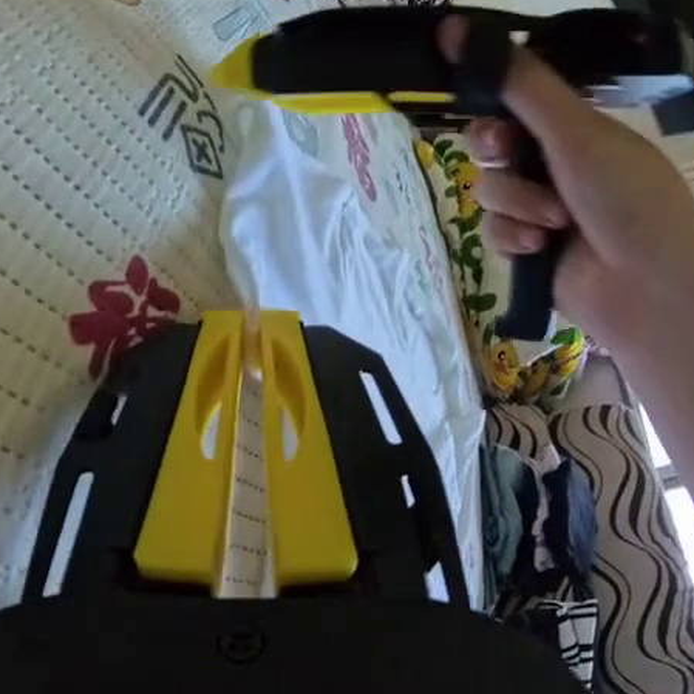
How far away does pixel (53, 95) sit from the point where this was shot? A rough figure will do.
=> Its depth is about 4 inches.
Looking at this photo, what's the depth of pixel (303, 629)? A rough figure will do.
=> 2 inches from the camera.
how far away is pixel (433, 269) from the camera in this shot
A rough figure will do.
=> Roughly 29 inches.
